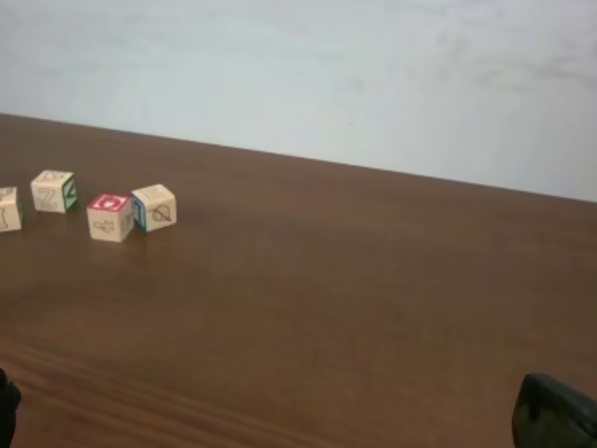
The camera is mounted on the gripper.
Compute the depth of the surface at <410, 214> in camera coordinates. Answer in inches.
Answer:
around 21.4 inches
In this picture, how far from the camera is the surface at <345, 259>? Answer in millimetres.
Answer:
around 461 millimetres
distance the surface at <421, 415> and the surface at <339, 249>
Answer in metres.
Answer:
around 0.182 metres
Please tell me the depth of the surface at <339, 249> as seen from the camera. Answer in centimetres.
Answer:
around 47.3 centimetres
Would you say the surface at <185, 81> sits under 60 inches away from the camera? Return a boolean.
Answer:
true
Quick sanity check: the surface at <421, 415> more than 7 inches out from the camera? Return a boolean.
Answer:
true
